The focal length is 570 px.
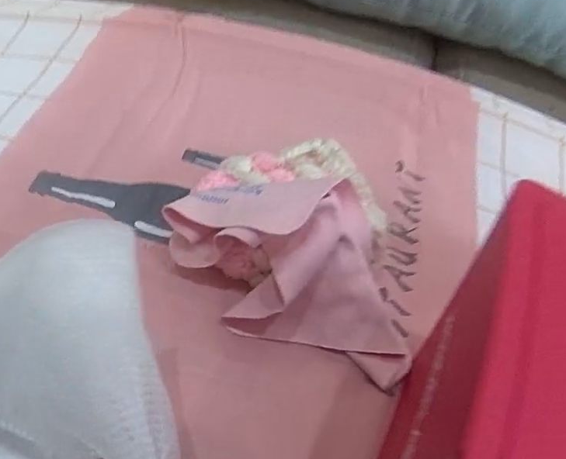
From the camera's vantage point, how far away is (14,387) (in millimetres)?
129

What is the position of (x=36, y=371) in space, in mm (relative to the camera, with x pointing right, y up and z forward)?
(-59, -33, 128)

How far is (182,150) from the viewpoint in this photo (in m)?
0.351

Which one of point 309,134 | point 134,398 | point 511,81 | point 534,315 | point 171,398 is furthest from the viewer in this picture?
point 511,81

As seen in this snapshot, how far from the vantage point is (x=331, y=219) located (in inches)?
10.03

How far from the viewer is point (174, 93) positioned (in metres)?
0.391

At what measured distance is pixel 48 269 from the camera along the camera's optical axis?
142 millimetres

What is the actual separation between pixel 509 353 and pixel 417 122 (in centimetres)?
29.1

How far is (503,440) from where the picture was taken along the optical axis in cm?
12.3

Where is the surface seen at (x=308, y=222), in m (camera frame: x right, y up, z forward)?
(0.011, 0.003, 0.251)

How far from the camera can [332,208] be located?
10.06 inches

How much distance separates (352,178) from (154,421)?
0.199 metres

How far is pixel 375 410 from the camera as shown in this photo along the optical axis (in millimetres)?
252

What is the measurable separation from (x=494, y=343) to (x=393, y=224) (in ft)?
0.637

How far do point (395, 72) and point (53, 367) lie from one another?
0.384 metres

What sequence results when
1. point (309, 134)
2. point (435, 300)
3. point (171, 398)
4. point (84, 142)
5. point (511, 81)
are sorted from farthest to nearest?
1. point (511, 81)
2. point (309, 134)
3. point (84, 142)
4. point (435, 300)
5. point (171, 398)

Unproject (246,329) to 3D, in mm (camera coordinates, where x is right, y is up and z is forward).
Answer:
(-17, -46, 268)

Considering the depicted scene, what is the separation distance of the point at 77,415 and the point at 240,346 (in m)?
0.144

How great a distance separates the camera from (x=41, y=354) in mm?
130

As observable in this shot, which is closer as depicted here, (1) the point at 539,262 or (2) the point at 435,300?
(1) the point at 539,262

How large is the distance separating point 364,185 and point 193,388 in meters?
0.133

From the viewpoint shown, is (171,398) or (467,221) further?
(467,221)

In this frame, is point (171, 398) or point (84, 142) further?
point (84, 142)
